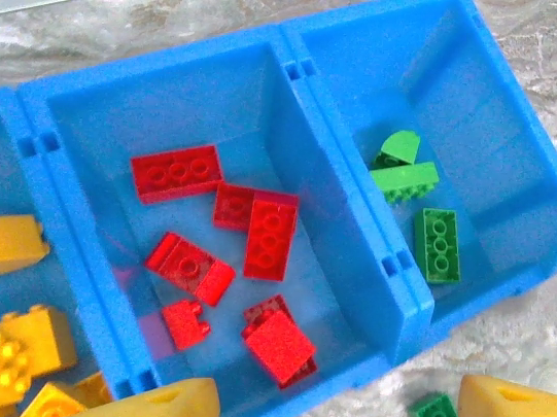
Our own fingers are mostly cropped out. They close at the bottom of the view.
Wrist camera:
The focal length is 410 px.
Is the green lego at (437, 249) less than 16 cm from the gripper's fingertips?
Answer: no
remaining gripper advance to the green brick at (407, 182)?
Answer: ~26.5 cm
How distant is the red lego at (176, 174) from the gripper fingertips?
Answer: ~26.8 cm
What left-right shift would put the TCP in line with the yellow brick at (21, 246)?
Answer: 21.4 cm left
Should the jaws be shifted right to match up with the green brick at (407, 182)?
Answer: yes
